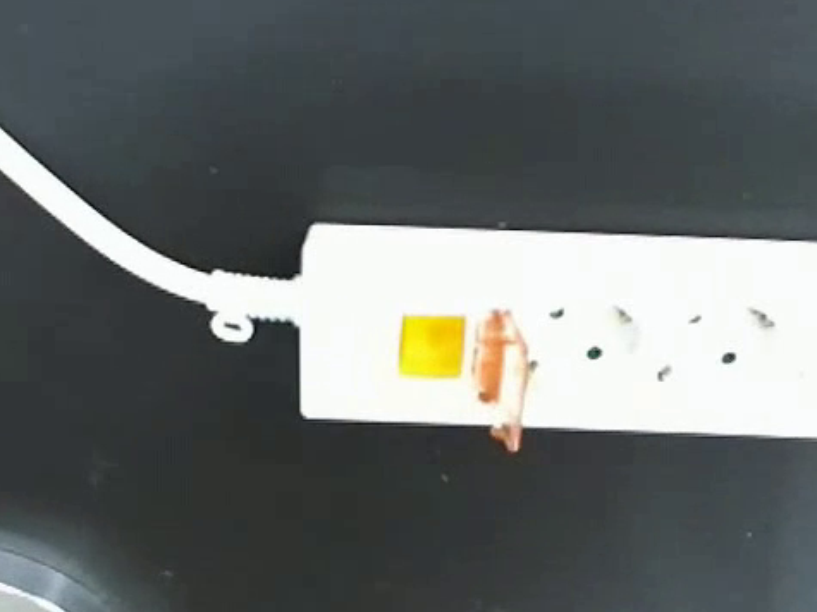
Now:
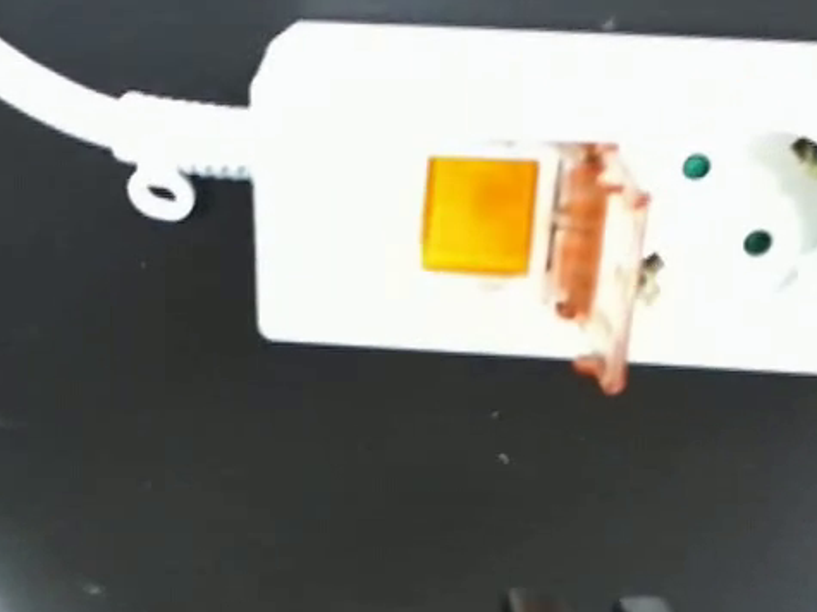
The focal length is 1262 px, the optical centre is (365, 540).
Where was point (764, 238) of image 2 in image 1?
[597, 350]
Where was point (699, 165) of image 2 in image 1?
[558, 312]
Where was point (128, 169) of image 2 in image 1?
[211, 314]
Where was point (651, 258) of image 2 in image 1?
[532, 363]
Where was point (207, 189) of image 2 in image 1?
[261, 325]
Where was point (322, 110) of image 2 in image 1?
[340, 283]
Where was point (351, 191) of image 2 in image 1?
[357, 332]
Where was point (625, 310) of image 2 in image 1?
[519, 398]
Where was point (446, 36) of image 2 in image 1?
[407, 233]
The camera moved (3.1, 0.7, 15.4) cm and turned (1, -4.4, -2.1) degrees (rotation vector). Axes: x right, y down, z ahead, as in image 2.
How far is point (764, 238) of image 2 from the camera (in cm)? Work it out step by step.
Same point in image 1: (597, 350)
Lens distortion: small
Without the rotation = (597, 350) rotated by (-1, 4.4, 2.1) degrees = (705, 380)
Shift in y = 380 − 238 = 142 px
Pixels from centre = 380 − 540 = -160 px
Depth = (focal length × move down − pixels from centre × move ahead) ÷ shift = (1262 × 0.7 − (-160) × 15.4) ÷ 142 = (883.4 − (-2464)) ÷ 142 = 3347.4 ÷ 142 = 23.6 cm
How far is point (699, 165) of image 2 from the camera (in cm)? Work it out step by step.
Same point in image 1: (558, 312)
Lens distortion: small
Without the rotation = (558, 312) rotated by (-1, 4.4, 2.1) degrees = (666, 341)
Shift in y = 341 − 165 = 176 px
Pixels from centre = 341 − 540 = -199 px
Depth = (focal length × move down − pixels from centre × move ahead) ÷ shift = (1262 × 0.7 − (-199) × 15.4) ÷ 176 = (883.4 − (-3064.6)) ÷ 176 = 3948 ÷ 176 = 22.4 cm
